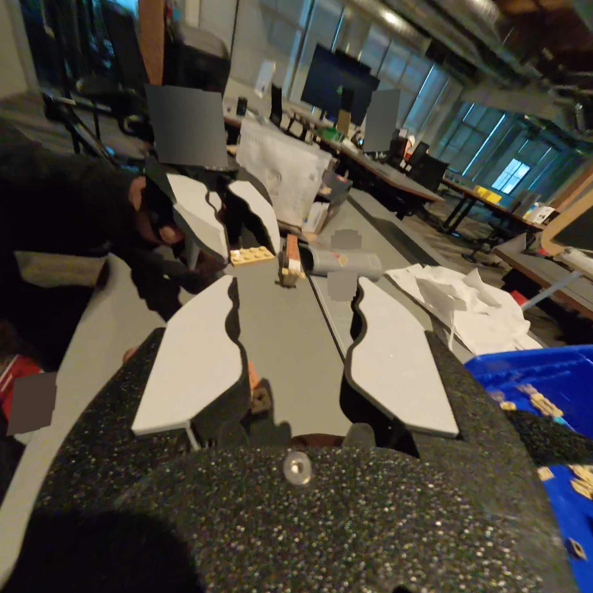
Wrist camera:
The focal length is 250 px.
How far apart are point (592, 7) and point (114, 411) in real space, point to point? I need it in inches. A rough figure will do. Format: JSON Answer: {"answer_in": 188}
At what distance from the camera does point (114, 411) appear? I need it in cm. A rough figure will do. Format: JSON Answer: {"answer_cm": 6}
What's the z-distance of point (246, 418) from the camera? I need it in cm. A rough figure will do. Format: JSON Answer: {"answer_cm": 20}
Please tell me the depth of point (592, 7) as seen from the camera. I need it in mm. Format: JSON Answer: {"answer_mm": 2441}
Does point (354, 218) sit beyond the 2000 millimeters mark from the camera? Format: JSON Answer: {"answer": false}
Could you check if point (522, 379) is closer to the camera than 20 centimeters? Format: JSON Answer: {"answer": false}
